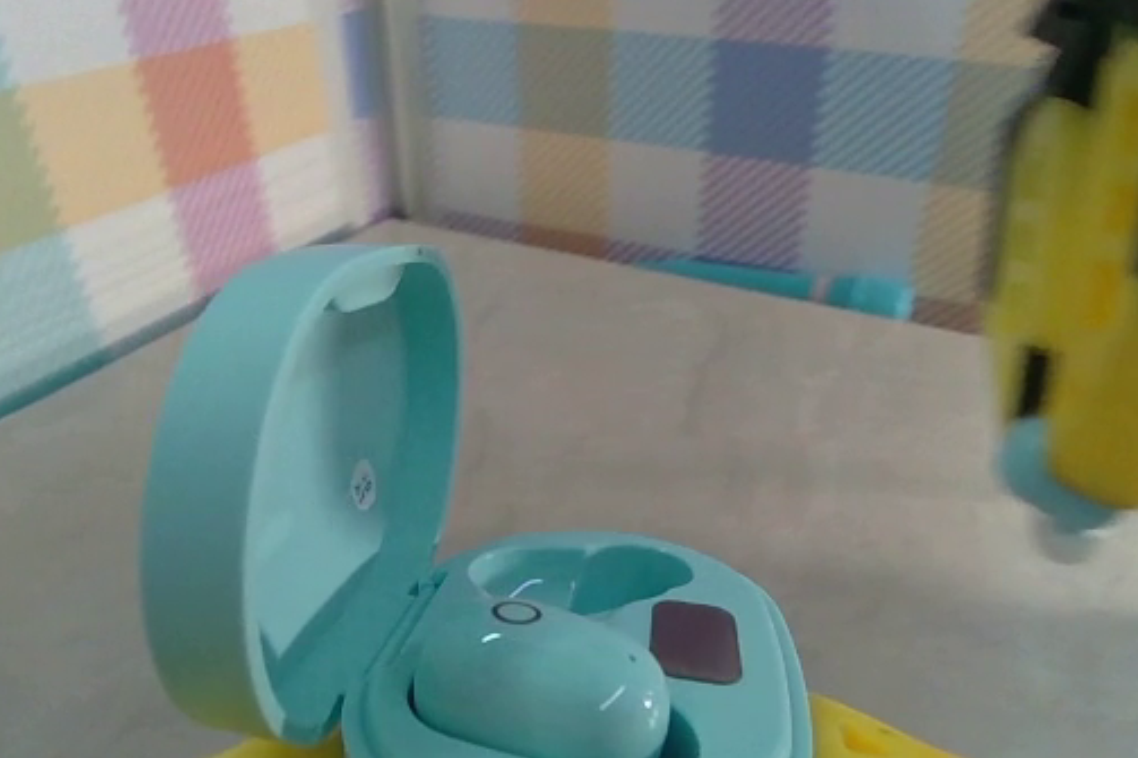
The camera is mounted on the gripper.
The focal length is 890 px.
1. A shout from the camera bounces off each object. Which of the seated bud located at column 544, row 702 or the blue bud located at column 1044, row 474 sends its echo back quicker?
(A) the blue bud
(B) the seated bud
(B) the seated bud
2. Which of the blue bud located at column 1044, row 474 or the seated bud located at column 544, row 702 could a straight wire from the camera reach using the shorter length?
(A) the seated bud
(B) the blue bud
(A) the seated bud
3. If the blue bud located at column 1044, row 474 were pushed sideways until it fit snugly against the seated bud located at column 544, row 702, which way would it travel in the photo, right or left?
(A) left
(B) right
(A) left
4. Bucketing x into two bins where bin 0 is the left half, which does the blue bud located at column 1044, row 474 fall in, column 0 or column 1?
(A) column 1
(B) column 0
(A) column 1
